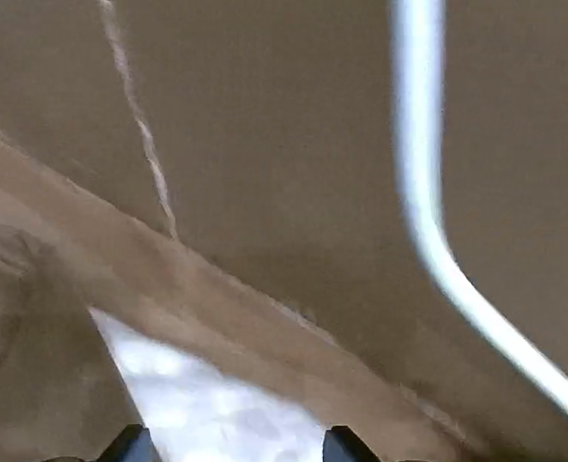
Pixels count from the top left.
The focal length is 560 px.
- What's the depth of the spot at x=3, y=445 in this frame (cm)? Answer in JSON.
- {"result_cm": 20.1}
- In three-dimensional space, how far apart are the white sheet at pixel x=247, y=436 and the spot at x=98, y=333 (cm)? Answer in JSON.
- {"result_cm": 8.5}
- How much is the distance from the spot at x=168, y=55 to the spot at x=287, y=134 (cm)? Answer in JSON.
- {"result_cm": 5.3}
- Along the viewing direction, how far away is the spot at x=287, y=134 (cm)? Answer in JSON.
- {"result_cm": 17.4}
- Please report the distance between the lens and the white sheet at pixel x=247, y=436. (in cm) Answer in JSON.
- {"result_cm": 19.4}
